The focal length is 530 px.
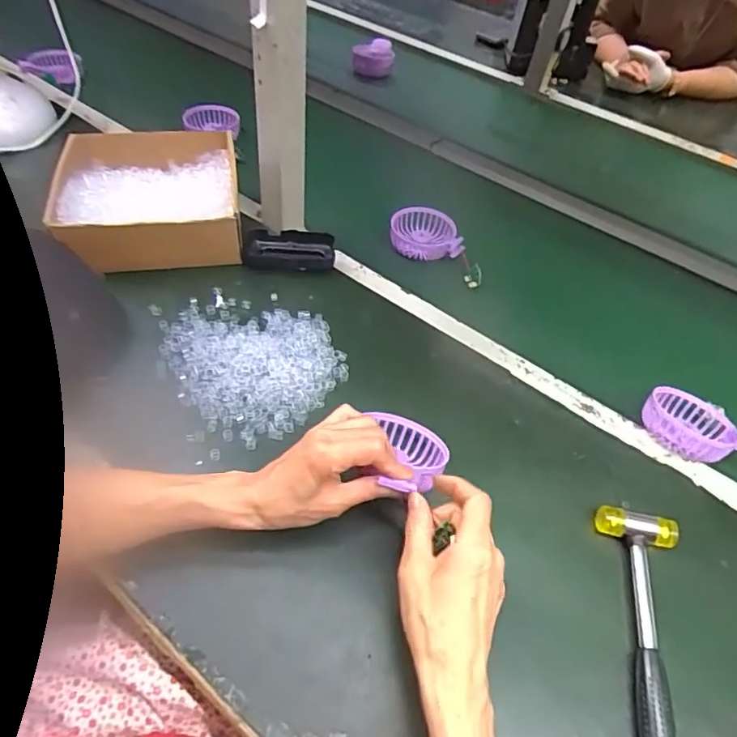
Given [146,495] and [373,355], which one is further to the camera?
[373,355]

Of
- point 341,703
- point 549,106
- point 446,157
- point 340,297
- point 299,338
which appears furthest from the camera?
point 549,106

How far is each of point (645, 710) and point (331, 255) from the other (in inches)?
20.79

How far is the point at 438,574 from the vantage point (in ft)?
1.146

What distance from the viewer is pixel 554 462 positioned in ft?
1.662

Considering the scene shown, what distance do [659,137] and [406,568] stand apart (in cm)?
105.3

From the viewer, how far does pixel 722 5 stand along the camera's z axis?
1138mm

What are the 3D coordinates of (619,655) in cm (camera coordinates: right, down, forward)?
(19.1, 21.9, 40.6)

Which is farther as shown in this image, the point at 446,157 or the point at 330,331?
the point at 446,157

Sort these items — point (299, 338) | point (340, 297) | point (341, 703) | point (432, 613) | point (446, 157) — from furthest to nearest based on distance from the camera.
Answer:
1. point (446, 157)
2. point (340, 297)
3. point (299, 338)
4. point (341, 703)
5. point (432, 613)

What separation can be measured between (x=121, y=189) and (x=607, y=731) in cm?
68.2

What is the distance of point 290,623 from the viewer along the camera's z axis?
404 mm

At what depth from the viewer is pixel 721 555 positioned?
0.460 m

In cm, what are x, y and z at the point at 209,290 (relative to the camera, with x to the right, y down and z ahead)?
(-18.5, -9.1, 61.7)

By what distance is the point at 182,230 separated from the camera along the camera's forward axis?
0.594m

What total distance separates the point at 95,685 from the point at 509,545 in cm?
36.0

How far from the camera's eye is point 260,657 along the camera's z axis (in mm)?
388

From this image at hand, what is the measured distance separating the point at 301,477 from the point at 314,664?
13.5 cm

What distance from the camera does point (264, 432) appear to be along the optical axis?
0.503 meters

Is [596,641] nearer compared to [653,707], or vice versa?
[653,707]

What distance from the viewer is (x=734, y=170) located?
98.5 cm

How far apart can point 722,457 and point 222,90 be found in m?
1.134

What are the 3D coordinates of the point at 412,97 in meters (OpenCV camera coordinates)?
(0.090, -0.555, 1.090)
